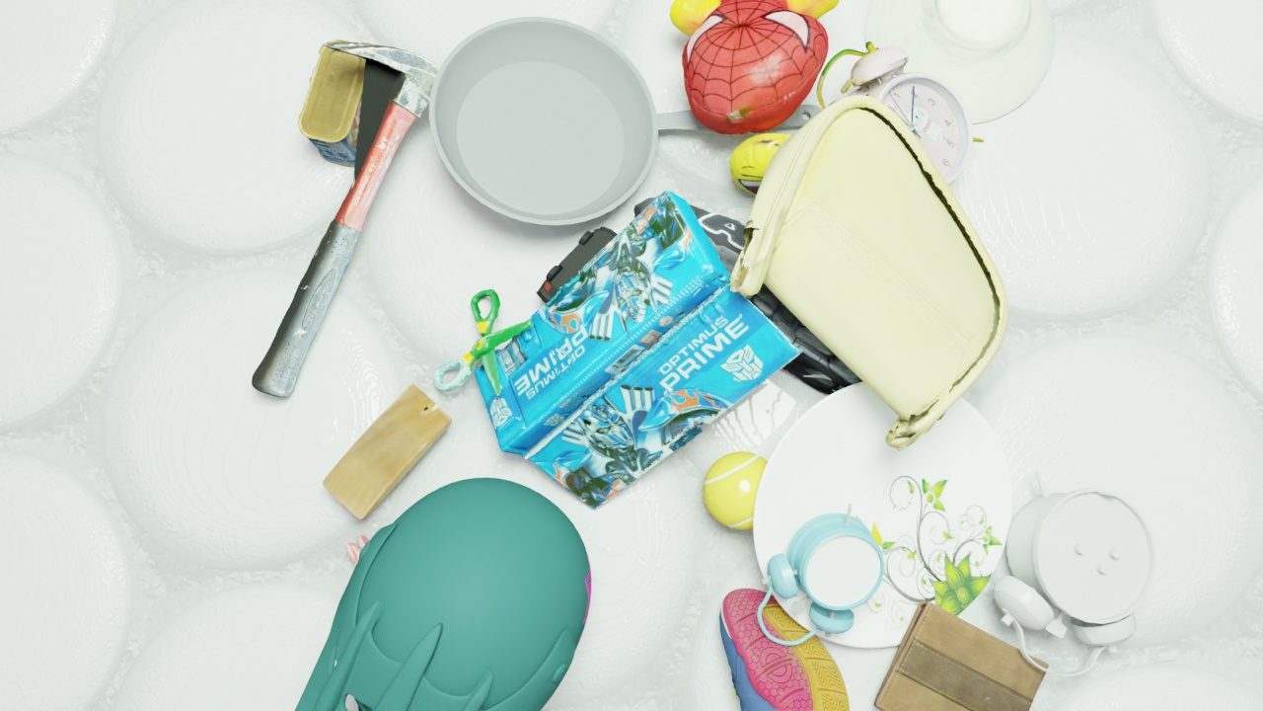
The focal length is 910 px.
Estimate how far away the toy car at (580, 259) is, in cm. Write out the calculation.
Opposite edges: (538, 296), (607, 228)
Actual size across the view ≈ 8.7 cm
Size in pixels = √((607 - 538)² + (296 - 228)²) = 97 px
Distance = focal length · actual size / size in pixels = 910 · 8.7 / 97 = 81.6 cm
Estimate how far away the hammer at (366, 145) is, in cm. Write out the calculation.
Opposite edges: (384, 46), (275, 397)
Actual size across the view ≈ 32.2 cm
Size in pixels = √((384 - 275)² + (397 - 46)²) = 368 px
Distance = focal length · actual size / size in pixels = 910 · 32.2 / 368 = 79.6 cm
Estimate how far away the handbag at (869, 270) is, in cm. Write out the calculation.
Opposite edges: (771, 159), (983, 369)
Actual size across the view ≈ 23.0 cm
Size in pixels = √((983 - 771)² + (369 - 159)²) = 298 px
Distance = focal length · actual size / size in pixels = 910 · 23.0 / 298 = 70.2 cm
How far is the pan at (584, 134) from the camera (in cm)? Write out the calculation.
Opposite edges: (465, 39), (626, 201)
Actual size across the view ≈ 20.7 cm
Size in pixels = √((626 - 465)² + (201 - 39)²) = 228 px
Distance = focal length · actual size / size in pixels = 910 · 20.7 / 228 = 82.6 cm
